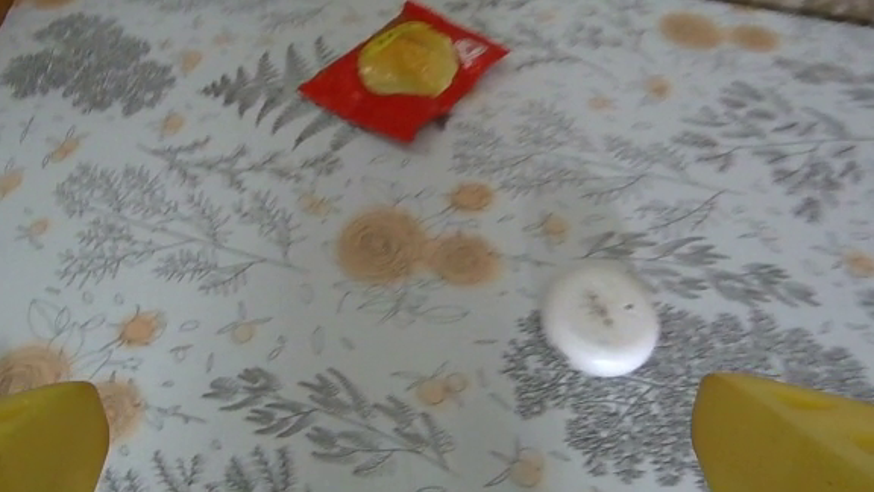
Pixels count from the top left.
* **the white case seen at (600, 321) horizontal offset from tool tip:** 8.7 centimetres to the right
* **the white case offset from the gripper tips along pointing direction:** 13.0 centimetres
